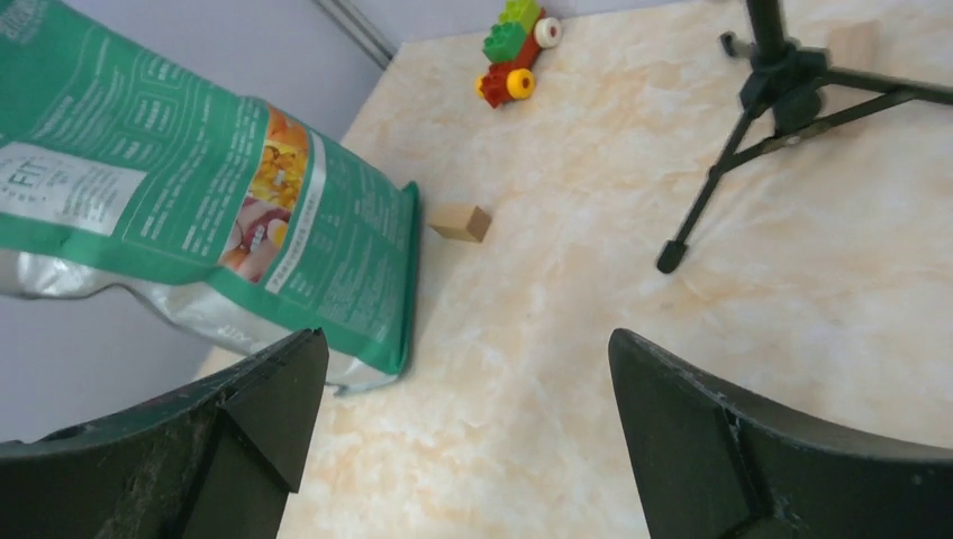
[request] The tripod — how far ahead of the fingertips along the approach axis? Report lengths in millimetres.
[reply] 154
[request] The coloured brick toy @ column 527, row 33 — how far ahead of the fingertips along the approach axis? Report lengths in millimetres.
[reply] 409
[request] teleop check: sideways distance from claw to the coloured brick toy @ column 527, row 33? Report lengths in millimetres. Use signs: + is right.
[reply] 55
[request] Could you work out how far sideways the hand needs to shift to line up with the tripod? Report lengths in millimetres. Use signs: + is right.
[reply] 165
